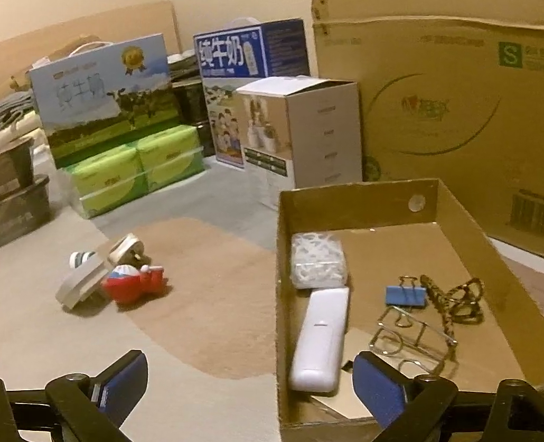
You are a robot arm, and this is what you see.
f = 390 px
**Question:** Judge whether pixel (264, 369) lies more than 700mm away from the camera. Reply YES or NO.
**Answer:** NO

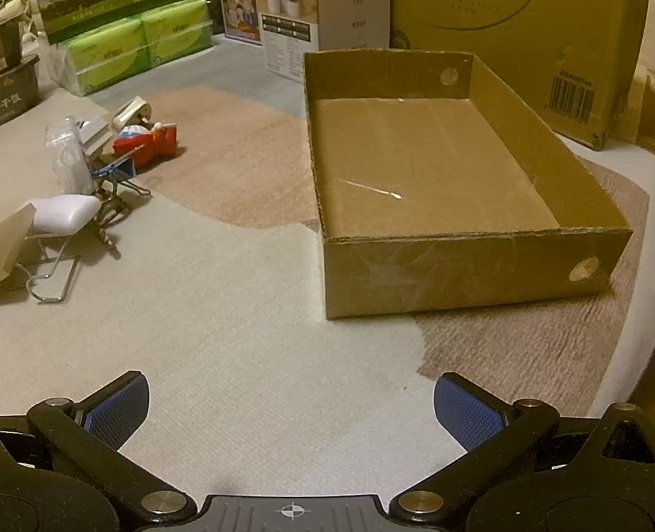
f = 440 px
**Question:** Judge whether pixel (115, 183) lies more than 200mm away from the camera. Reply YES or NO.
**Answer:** YES

